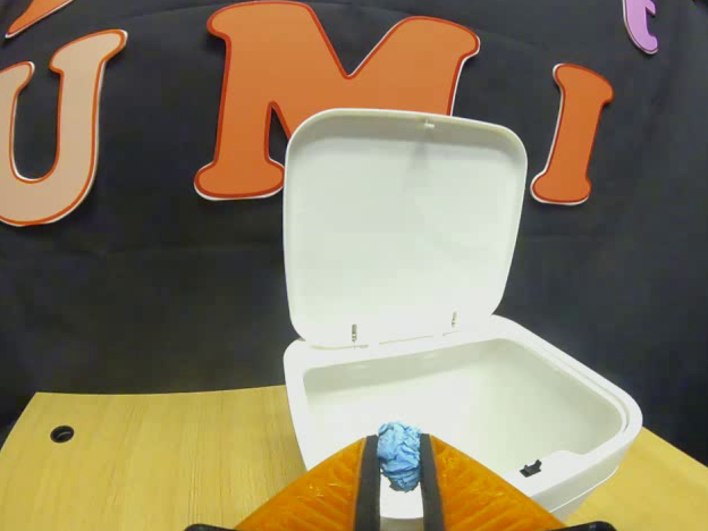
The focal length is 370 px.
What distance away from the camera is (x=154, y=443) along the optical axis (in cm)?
47.1

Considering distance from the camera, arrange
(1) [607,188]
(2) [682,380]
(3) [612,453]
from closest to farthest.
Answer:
(3) [612,453] → (2) [682,380] → (1) [607,188]

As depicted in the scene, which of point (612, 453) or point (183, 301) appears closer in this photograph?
point (612, 453)

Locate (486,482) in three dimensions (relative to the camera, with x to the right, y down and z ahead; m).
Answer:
(0.040, 0.078, 0.090)

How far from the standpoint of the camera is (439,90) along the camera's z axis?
0.430 meters

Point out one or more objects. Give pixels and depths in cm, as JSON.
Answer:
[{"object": "crumpled paper", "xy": [397, 455], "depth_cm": 12.0}, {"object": "white bin", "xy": [579, 409], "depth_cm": 21.4}, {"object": "wooden table", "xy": [148, 482], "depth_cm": 38.3}, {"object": "lid", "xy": [402, 221], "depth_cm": 26.2}]

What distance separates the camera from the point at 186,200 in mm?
438

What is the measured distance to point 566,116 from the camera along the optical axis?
46.4 cm

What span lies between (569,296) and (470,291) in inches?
17.52

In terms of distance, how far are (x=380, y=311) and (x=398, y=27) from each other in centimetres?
40.8

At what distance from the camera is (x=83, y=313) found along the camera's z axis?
1.505ft

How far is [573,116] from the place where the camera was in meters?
0.464

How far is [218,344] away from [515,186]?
501 mm

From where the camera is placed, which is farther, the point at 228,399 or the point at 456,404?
the point at 228,399

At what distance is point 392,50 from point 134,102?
0.336 meters

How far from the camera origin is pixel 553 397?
0.243 meters

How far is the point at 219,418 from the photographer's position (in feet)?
1.815

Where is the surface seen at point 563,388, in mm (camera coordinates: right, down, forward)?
(160, 107, 232)
